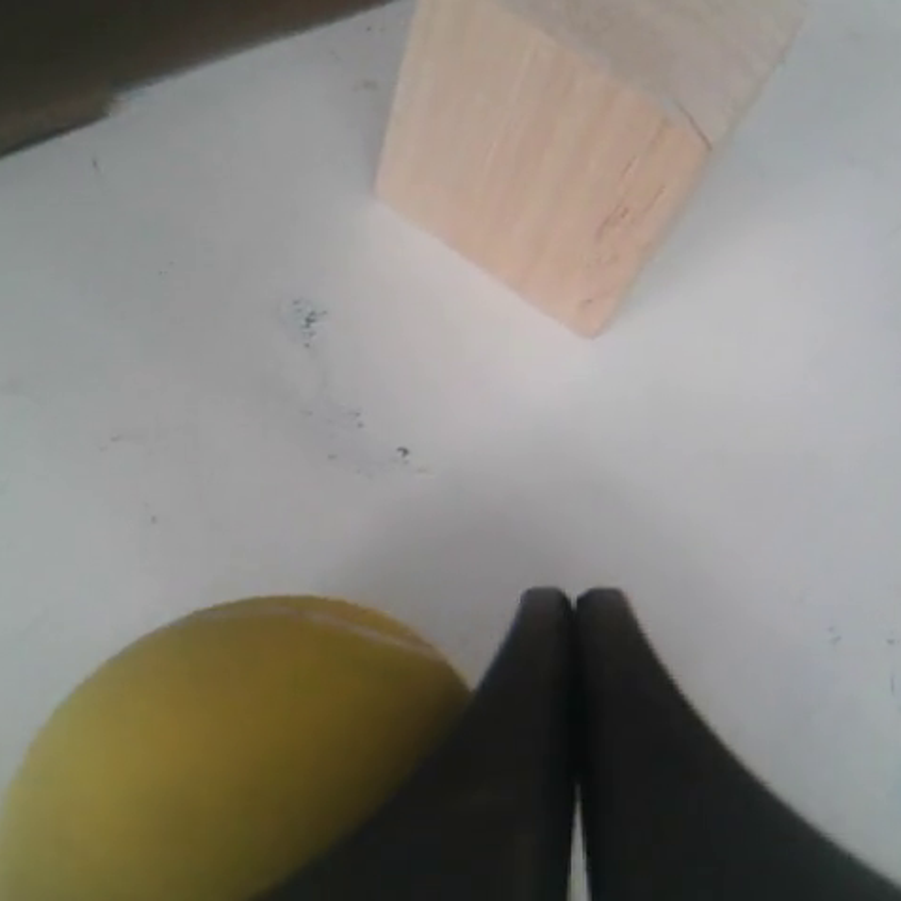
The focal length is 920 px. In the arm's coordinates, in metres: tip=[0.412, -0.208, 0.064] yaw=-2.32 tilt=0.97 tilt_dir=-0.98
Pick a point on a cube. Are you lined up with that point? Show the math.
Cube: at (562, 153)
Where the gripper would land if lowered straight down: (486, 737)
Offset right in the picture ≈ -0.001 m
Offset up in the picture ≈ 0.099 m
Picture right, in the arm's axes = (cos(yaw), sin(yaw)) = (cos(-2.32), sin(-2.32)) = (-0.681, -0.732)
Picture up, in the arm's axes = (-sin(yaw), cos(yaw)) = (0.732, -0.681)
Move = offset right · picture right + offset up · picture up = -0.001 · (-0.681, -0.732) + 0.099 · (0.732, -0.681) = (0.073, -0.067) m
Target = tip + move = (0.412, -0.208) + (0.073, -0.067) = (0.485, -0.275) m
Length of the move = √(0.073² + (-0.067)²) = 0.099 m
Lined up (within 0.02 m)? 0.099 ≥ 0.02, so no
